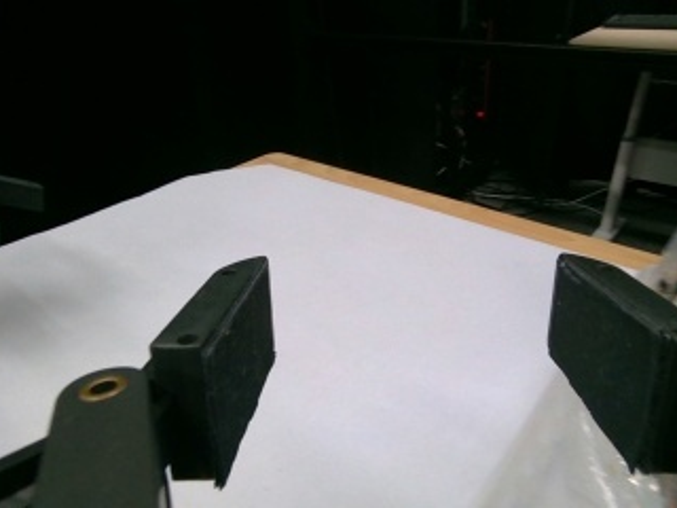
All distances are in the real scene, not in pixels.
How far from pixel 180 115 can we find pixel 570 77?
134.0 cm

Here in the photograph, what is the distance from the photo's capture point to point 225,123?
1448 mm

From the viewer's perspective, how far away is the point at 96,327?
426 mm

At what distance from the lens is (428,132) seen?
1689 millimetres

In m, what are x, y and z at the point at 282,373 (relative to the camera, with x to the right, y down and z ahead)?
(-0.042, 0.092, 0.357)

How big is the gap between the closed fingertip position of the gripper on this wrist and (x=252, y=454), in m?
0.236

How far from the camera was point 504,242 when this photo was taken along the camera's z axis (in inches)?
19.16

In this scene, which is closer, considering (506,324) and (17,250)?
(506,324)

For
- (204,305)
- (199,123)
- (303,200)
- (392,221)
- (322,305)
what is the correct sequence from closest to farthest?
(204,305) → (322,305) → (392,221) → (303,200) → (199,123)

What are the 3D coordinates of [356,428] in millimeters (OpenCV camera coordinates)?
(13, 117, 308)

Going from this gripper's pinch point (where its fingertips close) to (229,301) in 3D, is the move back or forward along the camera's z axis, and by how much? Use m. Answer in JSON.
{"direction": "back", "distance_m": 0.032}

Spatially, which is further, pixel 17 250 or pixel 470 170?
pixel 470 170

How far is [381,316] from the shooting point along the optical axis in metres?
0.403

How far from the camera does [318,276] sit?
1.523 ft

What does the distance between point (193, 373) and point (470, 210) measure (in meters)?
0.550

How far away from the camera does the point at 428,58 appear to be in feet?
5.188

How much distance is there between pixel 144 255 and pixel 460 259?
34.4 centimetres

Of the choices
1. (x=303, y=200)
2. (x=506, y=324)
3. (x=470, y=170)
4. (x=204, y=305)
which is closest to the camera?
(x=204, y=305)

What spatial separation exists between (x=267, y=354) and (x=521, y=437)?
9.98 inches

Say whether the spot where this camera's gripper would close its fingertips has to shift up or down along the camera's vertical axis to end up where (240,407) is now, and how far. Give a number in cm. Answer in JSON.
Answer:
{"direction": "down", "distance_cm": 2.0}

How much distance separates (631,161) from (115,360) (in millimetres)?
1677

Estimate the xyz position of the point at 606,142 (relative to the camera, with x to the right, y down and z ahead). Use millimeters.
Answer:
(1032, -429, 1692)

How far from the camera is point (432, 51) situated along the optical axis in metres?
1.188

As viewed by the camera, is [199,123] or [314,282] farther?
[199,123]

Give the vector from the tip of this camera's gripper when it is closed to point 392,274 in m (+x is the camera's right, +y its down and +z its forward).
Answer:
(0.037, 0.013, 0.344)

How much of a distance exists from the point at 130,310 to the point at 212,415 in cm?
41.2

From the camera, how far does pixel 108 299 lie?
1.508 ft
